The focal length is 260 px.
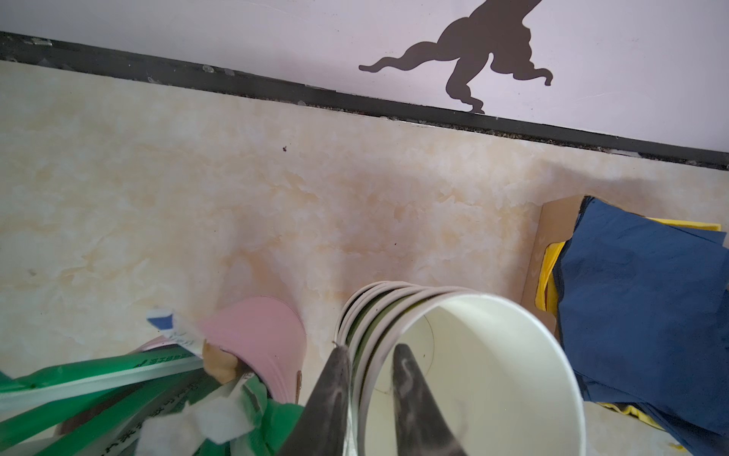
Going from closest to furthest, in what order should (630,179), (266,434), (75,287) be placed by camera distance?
(266,434)
(75,287)
(630,179)

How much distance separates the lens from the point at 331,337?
28.9 centimetres

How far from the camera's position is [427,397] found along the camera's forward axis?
0.223ft

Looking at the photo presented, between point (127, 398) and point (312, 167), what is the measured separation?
24.1 centimetres

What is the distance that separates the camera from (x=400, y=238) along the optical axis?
320 mm

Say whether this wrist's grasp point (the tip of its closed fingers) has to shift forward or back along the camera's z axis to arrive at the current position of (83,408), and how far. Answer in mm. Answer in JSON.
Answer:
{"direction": "forward", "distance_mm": 25}

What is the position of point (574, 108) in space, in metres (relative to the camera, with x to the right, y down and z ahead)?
(0.306, -0.150, 0.378)

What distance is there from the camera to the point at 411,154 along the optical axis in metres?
0.339

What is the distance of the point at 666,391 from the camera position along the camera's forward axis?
0.938 feet

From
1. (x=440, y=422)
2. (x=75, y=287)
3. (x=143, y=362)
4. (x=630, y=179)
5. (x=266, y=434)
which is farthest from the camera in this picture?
(x=630, y=179)

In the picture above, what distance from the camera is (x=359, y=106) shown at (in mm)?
353

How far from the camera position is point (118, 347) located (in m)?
0.255

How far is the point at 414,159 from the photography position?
339 millimetres

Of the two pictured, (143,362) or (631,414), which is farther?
(631,414)

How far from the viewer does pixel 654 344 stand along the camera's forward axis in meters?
0.298

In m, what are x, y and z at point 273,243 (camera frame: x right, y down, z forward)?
(-0.110, 0.028, 0.294)

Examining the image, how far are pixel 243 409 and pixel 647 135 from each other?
2.108ft

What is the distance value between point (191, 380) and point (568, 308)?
36.8 centimetres

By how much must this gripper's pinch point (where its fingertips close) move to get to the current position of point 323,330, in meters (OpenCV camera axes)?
(-0.050, 0.069, 0.194)

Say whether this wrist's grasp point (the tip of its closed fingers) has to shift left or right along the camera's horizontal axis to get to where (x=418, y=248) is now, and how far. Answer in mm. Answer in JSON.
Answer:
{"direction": "right", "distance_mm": 65}

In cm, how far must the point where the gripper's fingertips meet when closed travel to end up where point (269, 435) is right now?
4.6

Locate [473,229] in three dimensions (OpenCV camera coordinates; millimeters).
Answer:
(139, 15, 338)

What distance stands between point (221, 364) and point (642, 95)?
21.54 inches

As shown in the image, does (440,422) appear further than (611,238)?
No

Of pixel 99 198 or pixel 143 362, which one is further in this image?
pixel 99 198

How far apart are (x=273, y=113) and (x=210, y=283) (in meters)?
0.199

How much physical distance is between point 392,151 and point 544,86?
0.223 meters
